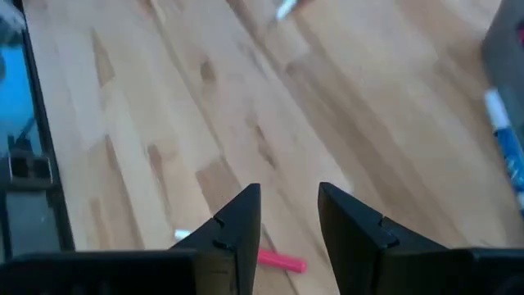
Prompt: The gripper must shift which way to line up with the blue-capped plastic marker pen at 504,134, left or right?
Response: right

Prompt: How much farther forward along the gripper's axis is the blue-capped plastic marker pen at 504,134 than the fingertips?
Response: 9.4 cm

